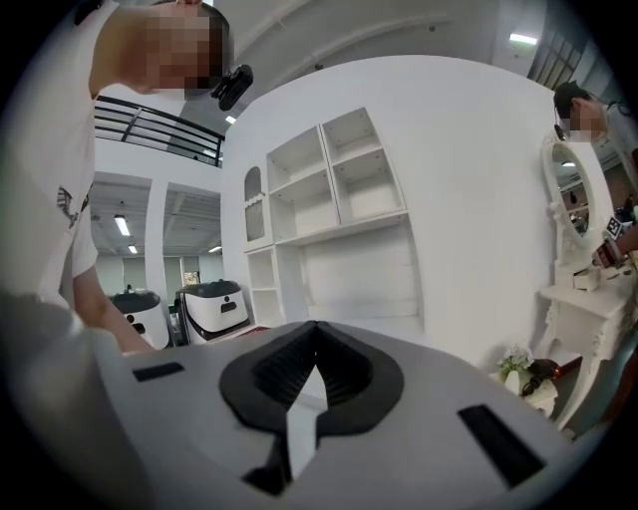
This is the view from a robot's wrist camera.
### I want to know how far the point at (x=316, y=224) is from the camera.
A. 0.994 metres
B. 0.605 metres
A

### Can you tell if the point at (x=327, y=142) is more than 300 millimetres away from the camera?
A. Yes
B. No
A

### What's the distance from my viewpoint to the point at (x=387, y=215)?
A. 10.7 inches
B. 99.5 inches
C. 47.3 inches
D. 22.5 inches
D

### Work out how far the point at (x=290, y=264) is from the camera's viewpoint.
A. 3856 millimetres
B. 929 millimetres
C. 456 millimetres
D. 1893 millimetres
B

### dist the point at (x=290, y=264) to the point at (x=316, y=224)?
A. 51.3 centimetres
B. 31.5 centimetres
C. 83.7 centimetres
B

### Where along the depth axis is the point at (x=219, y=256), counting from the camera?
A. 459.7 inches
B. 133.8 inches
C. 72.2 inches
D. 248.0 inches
D

